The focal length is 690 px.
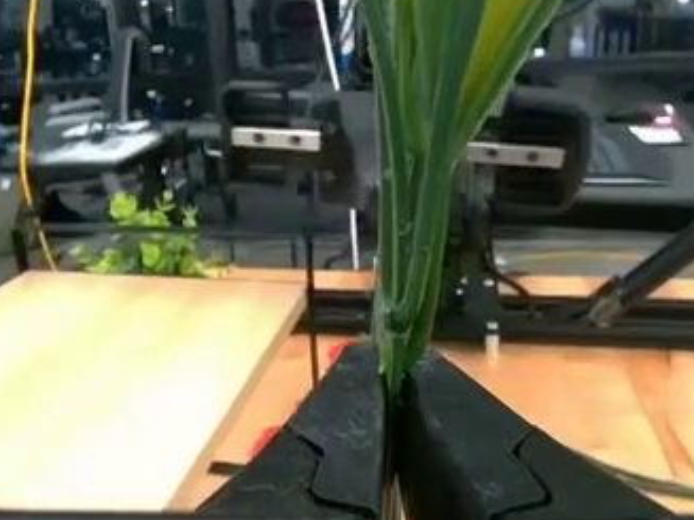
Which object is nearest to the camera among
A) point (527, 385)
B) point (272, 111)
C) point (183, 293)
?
point (272, 111)

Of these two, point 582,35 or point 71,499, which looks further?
point 582,35

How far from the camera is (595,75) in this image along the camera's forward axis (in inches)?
130.90

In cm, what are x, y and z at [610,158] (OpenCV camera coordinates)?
(36.7, -14.3, 98.6)

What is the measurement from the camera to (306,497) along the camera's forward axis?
6.1cm

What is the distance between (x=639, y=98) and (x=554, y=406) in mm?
3143

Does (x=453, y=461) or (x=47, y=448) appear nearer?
(x=453, y=461)

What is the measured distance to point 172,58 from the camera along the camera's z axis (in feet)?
10.485

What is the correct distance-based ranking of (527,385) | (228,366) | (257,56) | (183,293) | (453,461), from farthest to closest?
(257,56) → (527,385) → (183,293) → (228,366) → (453,461)

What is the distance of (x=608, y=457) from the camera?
491mm

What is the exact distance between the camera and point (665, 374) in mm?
598

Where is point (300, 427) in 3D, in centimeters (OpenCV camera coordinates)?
(-0.5, 1.8, 7.5)

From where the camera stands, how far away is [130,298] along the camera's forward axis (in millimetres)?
403

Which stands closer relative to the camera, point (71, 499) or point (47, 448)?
point (71, 499)

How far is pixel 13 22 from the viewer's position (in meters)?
3.209

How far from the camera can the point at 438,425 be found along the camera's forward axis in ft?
0.255

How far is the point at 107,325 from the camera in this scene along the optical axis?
0.368 meters

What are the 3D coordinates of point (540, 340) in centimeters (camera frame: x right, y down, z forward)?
(17.7, 7.5, 64.9)

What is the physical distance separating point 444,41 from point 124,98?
3.113m

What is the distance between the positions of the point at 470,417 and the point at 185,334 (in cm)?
29.4

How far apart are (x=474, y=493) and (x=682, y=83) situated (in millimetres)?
3660

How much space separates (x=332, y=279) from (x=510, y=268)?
0.221 m

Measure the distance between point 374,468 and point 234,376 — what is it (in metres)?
0.255
